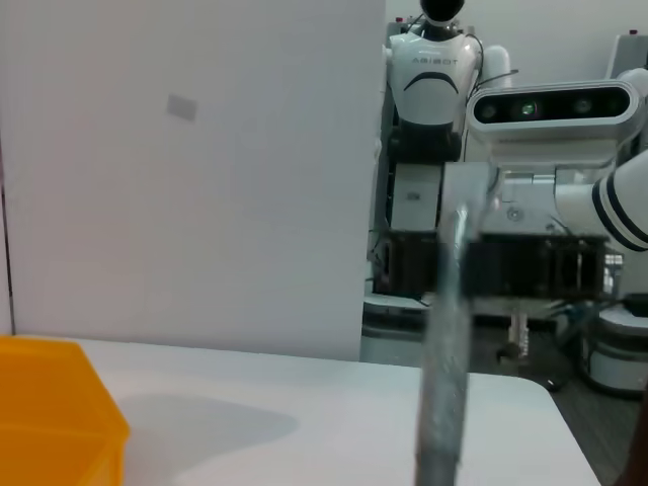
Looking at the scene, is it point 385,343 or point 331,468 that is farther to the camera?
point 385,343

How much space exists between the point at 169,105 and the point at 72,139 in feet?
0.366

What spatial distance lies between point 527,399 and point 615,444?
1616 millimetres

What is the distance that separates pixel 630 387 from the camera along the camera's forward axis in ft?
7.386

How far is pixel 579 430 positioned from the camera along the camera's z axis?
2.043 m

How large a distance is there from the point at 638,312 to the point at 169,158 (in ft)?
7.099

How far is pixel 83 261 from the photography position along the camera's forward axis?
0.689 meters

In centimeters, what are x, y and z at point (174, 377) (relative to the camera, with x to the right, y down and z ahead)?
(-14.4, 13.3, 62.5)

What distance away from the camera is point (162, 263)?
2.243ft

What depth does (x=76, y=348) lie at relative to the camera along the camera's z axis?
0.404 meters

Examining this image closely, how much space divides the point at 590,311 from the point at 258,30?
204.1 centimetres

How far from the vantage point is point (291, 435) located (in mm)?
533

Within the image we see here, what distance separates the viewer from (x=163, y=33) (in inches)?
24.66

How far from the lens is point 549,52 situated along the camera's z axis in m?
2.400

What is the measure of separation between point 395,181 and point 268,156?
1.769m

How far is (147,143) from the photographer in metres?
0.654

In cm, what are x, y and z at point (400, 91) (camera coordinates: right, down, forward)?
(28.6, -53.1, 213.0)

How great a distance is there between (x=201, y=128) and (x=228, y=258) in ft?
0.468

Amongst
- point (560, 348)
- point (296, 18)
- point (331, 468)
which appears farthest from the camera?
point (560, 348)

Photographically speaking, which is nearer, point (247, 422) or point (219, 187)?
point (247, 422)

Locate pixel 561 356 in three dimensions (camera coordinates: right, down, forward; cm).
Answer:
(97.2, 44.3, 247.7)

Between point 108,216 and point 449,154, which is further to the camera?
point 449,154

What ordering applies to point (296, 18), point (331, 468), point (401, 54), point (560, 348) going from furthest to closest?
point (560, 348) > point (401, 54) > point (296, 18) > point (331, 468)
